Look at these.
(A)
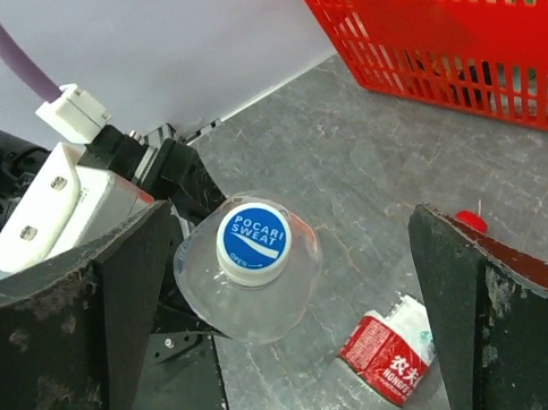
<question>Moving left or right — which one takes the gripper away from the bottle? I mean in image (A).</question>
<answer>left</answer>
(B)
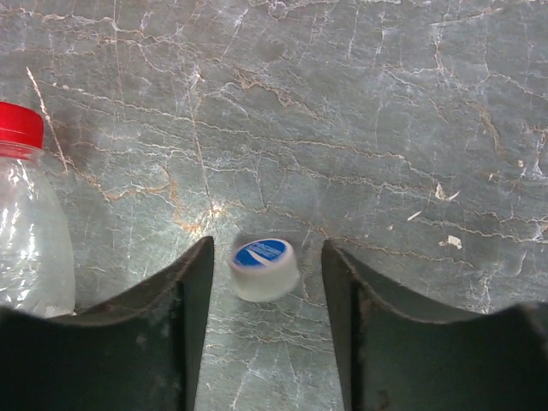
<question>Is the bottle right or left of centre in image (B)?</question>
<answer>left</answer>
